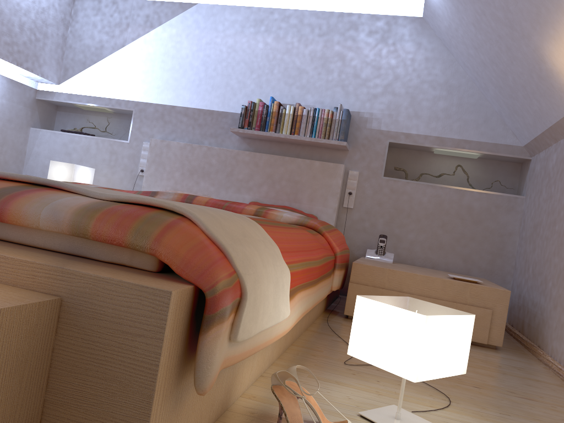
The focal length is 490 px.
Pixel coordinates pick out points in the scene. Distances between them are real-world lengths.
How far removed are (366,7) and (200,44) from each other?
4.62ft

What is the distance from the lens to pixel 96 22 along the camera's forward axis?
14.4 ft

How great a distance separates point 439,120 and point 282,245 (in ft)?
8.25

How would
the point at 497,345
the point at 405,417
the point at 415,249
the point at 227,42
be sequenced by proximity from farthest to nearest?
the point at 227,42 → the point at 415,249 → the point at 497,345 → the point at 405,417

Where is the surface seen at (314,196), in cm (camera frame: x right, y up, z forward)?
(25, 11, 375)

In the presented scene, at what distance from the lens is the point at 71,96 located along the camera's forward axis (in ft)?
14.5

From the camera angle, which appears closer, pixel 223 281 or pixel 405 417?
pixel 223 281

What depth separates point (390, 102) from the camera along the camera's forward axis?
3.76 m

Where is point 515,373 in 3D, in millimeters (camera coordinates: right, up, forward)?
(1045, -723, 2184)

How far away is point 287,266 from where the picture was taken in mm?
1464

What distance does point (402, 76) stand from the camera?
12.3 ft

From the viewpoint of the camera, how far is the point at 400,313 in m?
1.26

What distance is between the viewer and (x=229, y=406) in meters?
1.28

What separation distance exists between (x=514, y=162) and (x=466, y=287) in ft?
5.22

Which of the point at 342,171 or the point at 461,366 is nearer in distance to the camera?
the point at 461,366

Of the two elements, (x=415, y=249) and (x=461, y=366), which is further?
(x=415, y=249)

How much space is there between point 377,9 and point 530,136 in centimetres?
152

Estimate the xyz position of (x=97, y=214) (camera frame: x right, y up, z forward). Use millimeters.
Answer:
(-375, -6, 990)

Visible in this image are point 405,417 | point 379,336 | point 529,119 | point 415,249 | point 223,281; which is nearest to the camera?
point 223,281

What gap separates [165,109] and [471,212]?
8.59 feet

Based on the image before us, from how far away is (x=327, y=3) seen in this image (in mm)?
3915

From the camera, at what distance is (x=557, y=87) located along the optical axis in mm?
2518

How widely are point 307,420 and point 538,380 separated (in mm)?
1360
